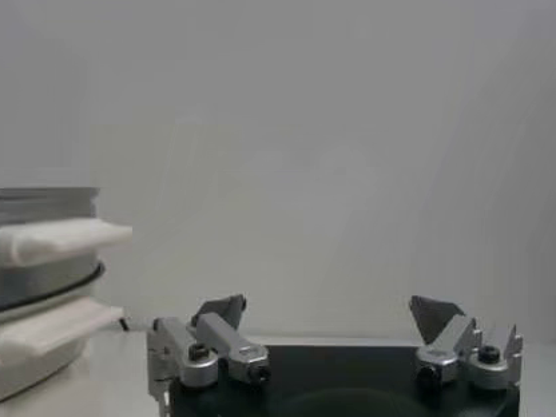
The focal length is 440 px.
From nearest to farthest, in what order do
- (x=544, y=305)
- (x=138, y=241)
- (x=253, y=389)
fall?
(x=253, y=389) < (x=544, y=305) < (x=138, y=241)

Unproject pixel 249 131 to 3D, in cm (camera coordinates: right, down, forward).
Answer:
(-4.1, -11.2, 64.0)

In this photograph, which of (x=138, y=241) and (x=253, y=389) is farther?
(x=138, y=241)

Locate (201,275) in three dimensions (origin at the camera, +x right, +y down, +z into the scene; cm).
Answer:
(-11.4, 10.1, 67.1)

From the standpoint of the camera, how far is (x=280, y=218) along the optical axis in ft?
2.104

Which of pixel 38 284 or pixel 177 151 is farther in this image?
pixel 177 151

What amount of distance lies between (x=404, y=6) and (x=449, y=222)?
30.6 cm

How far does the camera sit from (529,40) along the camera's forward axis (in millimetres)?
559

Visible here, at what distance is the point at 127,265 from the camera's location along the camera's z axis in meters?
0.692

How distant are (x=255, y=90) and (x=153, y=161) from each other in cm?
18.9

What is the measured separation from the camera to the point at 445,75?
58.2 centimetres

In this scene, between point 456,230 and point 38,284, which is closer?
point 38,284

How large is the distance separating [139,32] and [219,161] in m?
0.227

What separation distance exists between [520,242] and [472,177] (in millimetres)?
112

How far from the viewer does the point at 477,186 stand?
0.586m

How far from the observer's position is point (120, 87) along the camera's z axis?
2.212 feet

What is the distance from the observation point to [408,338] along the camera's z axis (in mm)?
617

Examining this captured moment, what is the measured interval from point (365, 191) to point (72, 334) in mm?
426

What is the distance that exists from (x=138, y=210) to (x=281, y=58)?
1.025 feet

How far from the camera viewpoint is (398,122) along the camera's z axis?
599 millimetres

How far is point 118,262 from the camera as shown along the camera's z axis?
69.4 cm

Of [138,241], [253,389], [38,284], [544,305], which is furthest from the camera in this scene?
[138,241]

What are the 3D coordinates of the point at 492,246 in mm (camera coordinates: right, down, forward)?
(299, 53, 589)
